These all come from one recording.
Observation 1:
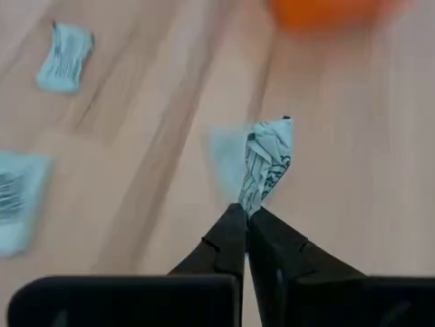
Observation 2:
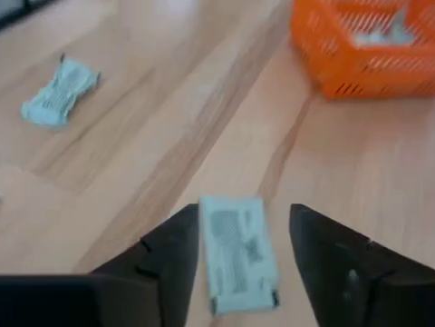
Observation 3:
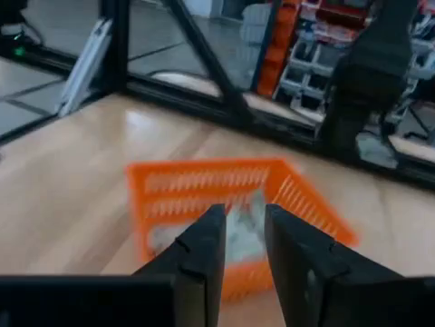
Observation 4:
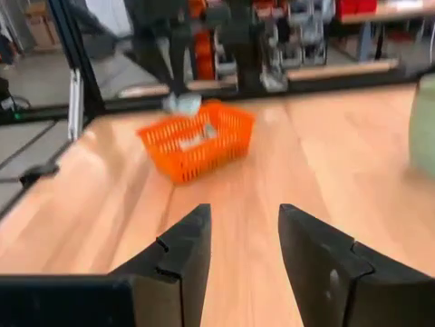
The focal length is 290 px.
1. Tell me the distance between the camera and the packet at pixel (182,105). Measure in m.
0.403 m
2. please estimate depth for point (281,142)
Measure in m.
0.472 m
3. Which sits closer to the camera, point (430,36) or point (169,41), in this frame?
point (169,41)
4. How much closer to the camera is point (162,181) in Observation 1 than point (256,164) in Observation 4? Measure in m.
0.231 m
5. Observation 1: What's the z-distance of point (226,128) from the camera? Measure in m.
0.221 m
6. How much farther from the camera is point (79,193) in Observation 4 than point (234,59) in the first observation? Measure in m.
0.170 m
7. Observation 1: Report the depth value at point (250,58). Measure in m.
0.252 m
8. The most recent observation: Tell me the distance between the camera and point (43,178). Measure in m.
0.466 m
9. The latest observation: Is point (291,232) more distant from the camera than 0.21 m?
no
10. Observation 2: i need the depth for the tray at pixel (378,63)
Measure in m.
0.204 m
